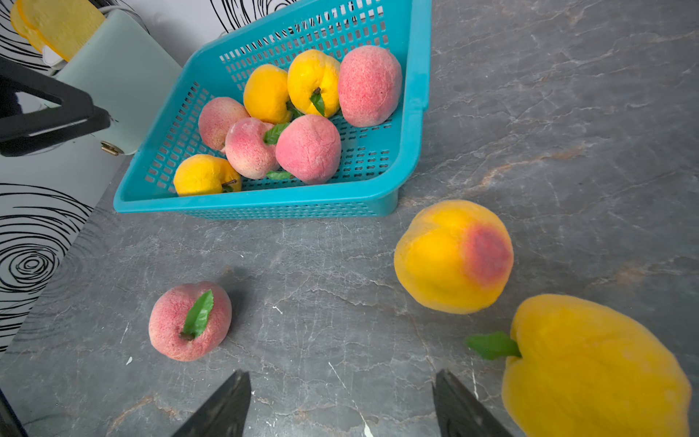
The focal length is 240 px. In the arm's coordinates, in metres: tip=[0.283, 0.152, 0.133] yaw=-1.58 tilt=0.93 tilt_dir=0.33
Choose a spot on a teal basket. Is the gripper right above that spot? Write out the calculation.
Teal basket: at (328, 26)
Spot straight below the gripper: (406, 341)
Error right in the image ≈ -0.057 m
Error up in the image ≈ 0.337 m
Image right, in the arm's axes = (cos(yaw), sin(yaw)) = (cos(-1.58), sin(-1.58)) = (-0.009, -1.000)
Image up, in the arm's axes = (-sin(yaw), cos(yaw)) = (1.000, -0.009)
Move = error right × image right + error up × image up = -0.057 × (-0.009, -1.000) + 0.337 × (1.000, -0.009) = (0.338, 0.054) m
Target = tip + move = (0.283, 0.152) + (0.338, 0.054) = (0.621, 0.206) m
Distance to move = √(0.338² + 0.054²) = 0.342 m
Lined up (within 0.02 m)? 0.342 ≥ 0.02, so no
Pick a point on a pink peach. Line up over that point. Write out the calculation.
Pink peach: at (173, 305)
Spot straight below the gripper: (406, 341)
Error right in the image ≈ -0.205 m
Error up in the image ≈ 0.025 m
Image right, in the arm's axes = (cos(yaw), sin(yaw)) = (cos(-1.58), sin(-1.58)) = (-0.009, -1.000)
Image up, in the arm's axes = (-sin(yaw), cos(yaw)) = (1.000, -0.009)
Move = error right × image right + error up × image up = -0.205 × (-0.009, -1.000) + 0.025 × (1.000, -0.009) = (0.027, 0.205) m
Target = tip + move = (0.283, 0.152) + (0.027, 0.205) = (0.310, 0.357) m
Distance to move = √(0.027² + 0.205²) = 0.207 m
Lined up to begin with (within 0.02 m)? 0.207 ≥ 0.02, so no
